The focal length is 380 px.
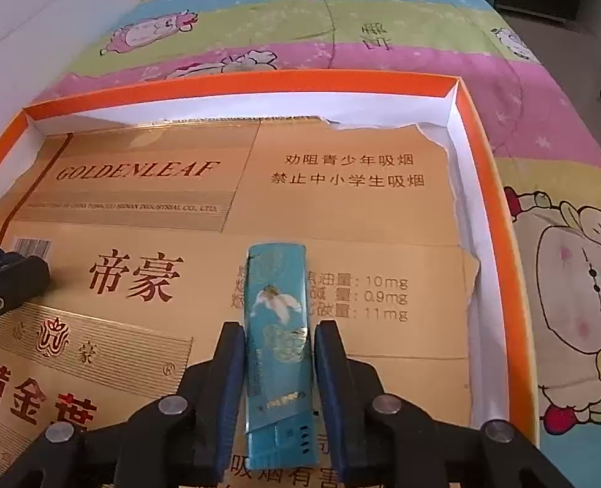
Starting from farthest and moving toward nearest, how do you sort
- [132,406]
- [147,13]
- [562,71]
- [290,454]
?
1. [562,71]
2. [147,13]
3. [132,406]
4. [290,454]

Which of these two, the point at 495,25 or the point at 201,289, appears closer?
the point at 201,289

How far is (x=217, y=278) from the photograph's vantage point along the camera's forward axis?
0.149m

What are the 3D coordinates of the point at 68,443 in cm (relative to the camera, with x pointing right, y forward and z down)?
(-4.7, 5.9, 4.2)

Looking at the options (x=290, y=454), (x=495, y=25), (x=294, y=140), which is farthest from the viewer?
(x=495, y=25)

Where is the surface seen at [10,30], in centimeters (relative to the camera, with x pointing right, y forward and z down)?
(-30.4, 25.9, -22.5)

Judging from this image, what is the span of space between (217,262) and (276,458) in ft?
0.271

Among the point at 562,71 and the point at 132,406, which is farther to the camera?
the point at 562,71

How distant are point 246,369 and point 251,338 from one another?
0.035 feet

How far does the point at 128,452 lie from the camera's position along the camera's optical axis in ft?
0.197

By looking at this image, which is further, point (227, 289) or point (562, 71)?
point (562, 71)

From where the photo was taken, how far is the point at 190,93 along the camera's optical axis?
0.204 m

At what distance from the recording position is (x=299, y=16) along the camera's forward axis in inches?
12.57

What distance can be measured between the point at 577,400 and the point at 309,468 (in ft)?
0.348

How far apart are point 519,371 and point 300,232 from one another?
0.337 ft

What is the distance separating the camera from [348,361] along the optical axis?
10.1cm

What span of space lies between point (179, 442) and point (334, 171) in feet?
0.467

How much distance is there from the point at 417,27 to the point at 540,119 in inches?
6.04

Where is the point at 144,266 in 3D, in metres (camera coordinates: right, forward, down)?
(-0.068, 0.155, 0.010)

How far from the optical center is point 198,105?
0.695 feet

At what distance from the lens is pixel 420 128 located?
0.193 metres

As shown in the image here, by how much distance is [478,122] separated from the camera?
0.149 m

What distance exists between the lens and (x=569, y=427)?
0.103m
